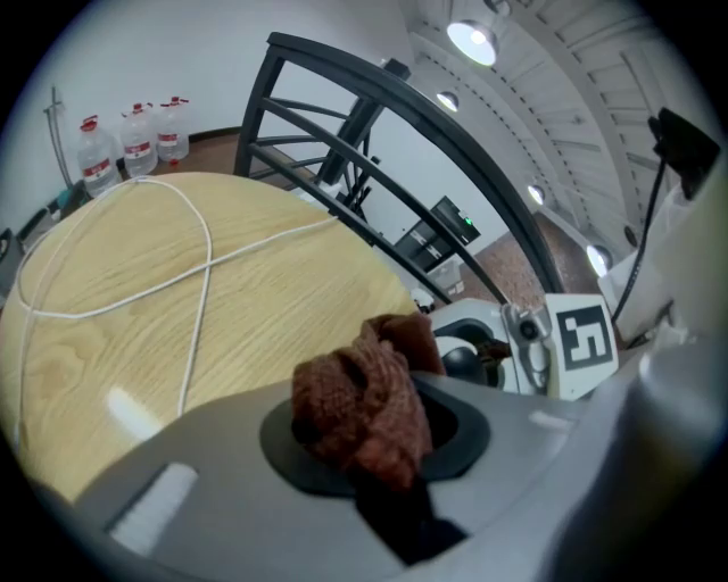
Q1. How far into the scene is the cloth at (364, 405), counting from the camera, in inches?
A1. I'd say 2.7 in.

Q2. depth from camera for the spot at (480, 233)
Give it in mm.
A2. About 3429 mm.

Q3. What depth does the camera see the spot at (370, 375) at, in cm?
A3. Its depth is about 7.9 cm.

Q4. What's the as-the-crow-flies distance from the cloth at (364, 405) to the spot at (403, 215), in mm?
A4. That's roughly 3870 mm.

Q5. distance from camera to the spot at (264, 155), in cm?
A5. Estimated at 46.8 cm.

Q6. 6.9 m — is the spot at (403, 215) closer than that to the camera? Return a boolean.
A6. True

